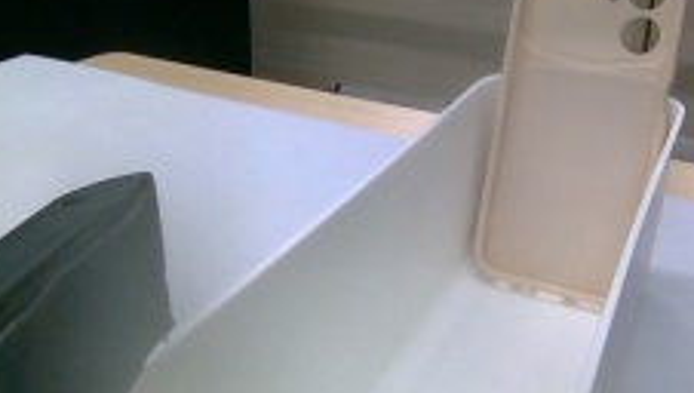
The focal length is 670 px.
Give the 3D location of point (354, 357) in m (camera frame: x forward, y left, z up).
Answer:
(0.254, -0.004, -0.060)

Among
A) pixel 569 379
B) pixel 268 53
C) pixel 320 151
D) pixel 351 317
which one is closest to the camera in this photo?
pixel 351 317

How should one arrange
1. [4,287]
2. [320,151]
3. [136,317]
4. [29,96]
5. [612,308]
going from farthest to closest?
1. [29,96]
2. [320,151]
3. [612,308]
4. [136,317]
5. [4,287]

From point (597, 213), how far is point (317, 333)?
15.8cm

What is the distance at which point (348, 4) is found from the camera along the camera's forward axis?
1722 millimetres

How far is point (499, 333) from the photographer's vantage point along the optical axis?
0.302 m

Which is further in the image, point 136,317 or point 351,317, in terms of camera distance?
point 351,317

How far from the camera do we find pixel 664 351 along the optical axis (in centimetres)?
28.9

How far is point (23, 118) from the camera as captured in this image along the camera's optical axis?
57.0 centimetres

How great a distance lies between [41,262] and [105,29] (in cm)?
178.3

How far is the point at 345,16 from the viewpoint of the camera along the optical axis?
5.718 ft

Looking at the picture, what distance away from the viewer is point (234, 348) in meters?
0.189

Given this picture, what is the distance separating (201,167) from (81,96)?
19.7 centimetres

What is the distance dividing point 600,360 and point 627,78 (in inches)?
7.36

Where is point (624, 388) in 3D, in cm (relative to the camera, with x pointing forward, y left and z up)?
(27.4, -11.7, -8.1)

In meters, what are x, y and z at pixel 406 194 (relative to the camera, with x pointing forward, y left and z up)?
(0.264, -0.024, 0.001)

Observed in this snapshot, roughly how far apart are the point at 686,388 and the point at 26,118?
20.44 inches

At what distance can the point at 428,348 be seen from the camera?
0.973 ft

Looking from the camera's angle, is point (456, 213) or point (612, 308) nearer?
point (612, 308)

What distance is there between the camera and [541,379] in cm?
27.7

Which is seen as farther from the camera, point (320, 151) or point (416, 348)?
point (320, 151)

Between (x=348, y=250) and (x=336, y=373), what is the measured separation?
0.151 ft

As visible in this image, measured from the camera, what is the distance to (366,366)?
0.870ft
